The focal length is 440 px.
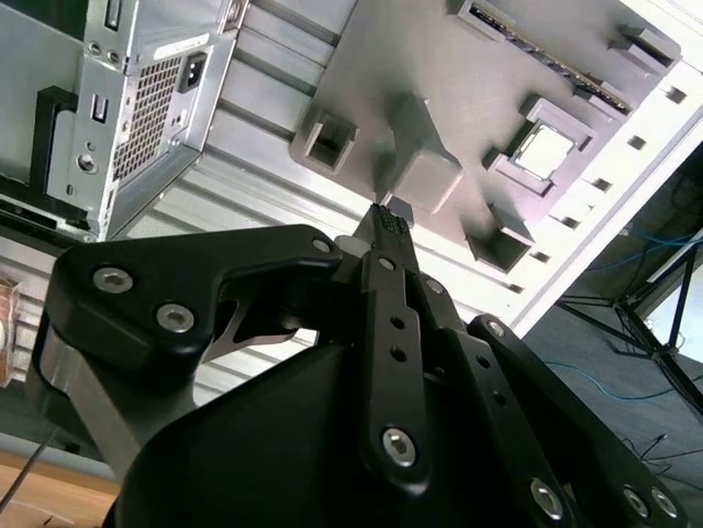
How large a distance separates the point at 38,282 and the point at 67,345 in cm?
45.3

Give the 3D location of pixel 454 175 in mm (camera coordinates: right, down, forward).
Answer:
(50, -42, 211)

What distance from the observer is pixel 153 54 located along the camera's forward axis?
18.4 cm

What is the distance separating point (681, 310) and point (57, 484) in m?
1.490

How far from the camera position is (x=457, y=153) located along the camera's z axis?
34.6cm

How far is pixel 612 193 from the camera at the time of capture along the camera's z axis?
366 mm

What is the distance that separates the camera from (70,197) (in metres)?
0.197

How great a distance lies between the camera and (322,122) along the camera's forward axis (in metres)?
0.308

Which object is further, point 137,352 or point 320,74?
point 320,74

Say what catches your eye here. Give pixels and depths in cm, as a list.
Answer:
- tallest rectangular post [423,177]: 21.2 cm
- small flat square cpu [546,150]: 32.9 cm

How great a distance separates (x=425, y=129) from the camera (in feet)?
0.806

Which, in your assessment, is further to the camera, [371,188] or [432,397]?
[371,188]

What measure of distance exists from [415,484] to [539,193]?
1.103 feet

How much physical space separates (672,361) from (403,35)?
117.4 centimetres

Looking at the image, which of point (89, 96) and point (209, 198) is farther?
point (209, 198)

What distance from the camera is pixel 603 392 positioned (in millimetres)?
1690

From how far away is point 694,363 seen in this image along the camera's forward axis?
5.025 feet

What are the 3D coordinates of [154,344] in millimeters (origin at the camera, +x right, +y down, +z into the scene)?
(-31, 13, 67)
